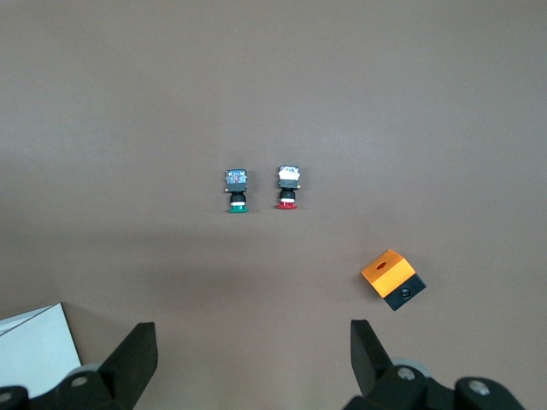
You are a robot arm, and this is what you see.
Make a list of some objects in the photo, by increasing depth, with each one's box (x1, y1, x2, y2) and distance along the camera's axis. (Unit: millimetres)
1. orange and black box: [362, 249, 426, 311], 557 mm
2. white paper box: [0, 303, 80, 398], 566 mm

